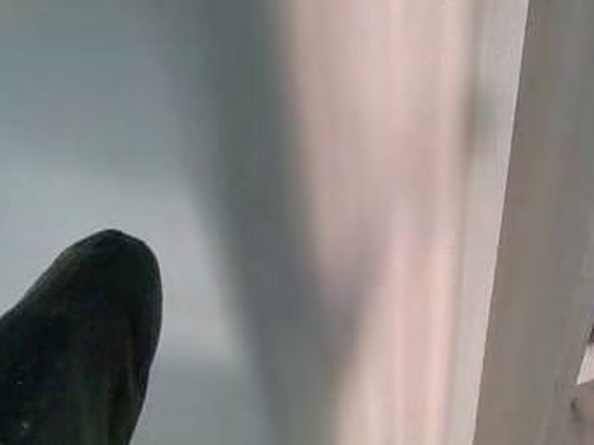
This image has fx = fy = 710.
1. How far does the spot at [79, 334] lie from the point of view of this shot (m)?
The spot at [79, 334] appears at a camera distance of 0.07 metres.
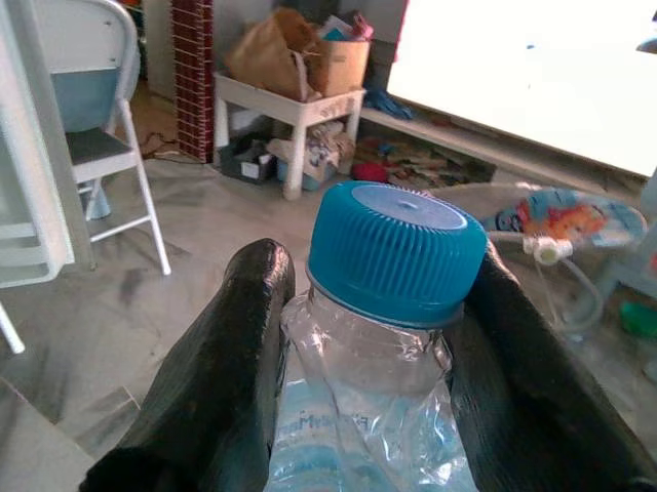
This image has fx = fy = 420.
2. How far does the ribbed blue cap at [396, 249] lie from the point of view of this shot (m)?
The ribbed blue cap at [396, 249] appears at a camera distance of 0.06 metres.
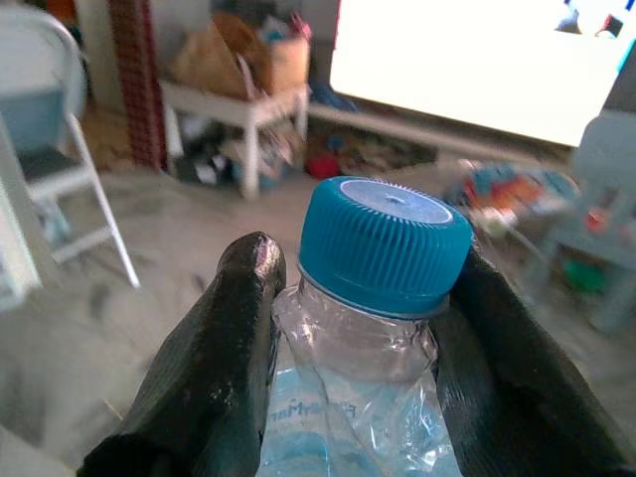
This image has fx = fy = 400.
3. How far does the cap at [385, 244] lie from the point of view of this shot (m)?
The cap at [385, 244] appears at a camera distance of 0.06 metres.
